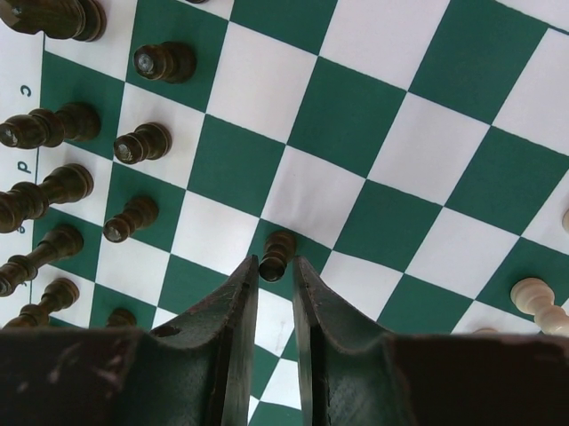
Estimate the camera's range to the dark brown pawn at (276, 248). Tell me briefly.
0.153 m, roughly.
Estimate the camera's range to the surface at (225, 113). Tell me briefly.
It's 0.147 m away.
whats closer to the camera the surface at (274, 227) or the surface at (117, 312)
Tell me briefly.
The surface at (274, 227) is closer.
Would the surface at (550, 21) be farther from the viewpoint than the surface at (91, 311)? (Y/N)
N.
